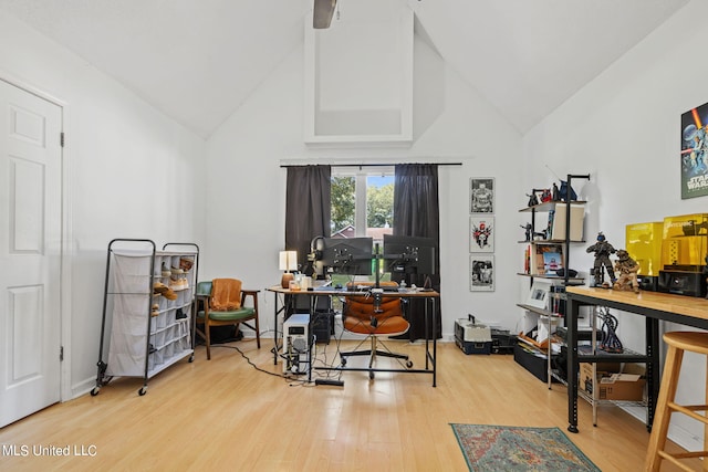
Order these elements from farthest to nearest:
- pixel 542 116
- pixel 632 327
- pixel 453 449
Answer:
1. pixel 542 116
2. pixel 632 327
3. pixel 453 449

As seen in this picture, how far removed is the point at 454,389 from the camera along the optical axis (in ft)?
9.68

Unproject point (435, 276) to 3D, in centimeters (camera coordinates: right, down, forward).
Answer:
(103, 52, 441)

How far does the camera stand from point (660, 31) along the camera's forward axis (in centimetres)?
235

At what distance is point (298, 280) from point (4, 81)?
8.26 feet

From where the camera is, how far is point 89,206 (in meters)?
2.86

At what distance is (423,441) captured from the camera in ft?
7.01

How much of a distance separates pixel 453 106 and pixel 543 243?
2.17 m

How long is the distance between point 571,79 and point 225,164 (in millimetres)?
4078

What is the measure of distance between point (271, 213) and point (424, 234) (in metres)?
2.04

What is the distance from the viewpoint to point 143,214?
3.51 meters

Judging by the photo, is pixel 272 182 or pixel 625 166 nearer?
pixel 625 166

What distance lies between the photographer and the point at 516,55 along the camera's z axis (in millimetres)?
3428

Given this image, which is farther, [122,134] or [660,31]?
[122,134]

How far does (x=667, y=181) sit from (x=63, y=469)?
3.96 meters

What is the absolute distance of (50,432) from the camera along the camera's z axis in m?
2.19

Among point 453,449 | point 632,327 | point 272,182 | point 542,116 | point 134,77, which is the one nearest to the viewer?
point 453,449

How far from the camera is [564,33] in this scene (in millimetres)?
2826

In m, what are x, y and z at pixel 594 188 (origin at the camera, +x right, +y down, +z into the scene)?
(2.10, -0.41, 3.02)

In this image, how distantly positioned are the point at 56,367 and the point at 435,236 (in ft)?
12.7

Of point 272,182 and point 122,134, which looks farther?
point 272,182

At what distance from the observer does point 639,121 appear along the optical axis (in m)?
2.52

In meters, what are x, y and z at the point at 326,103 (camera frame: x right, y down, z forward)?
(-0.36, -1.78, 4.65)
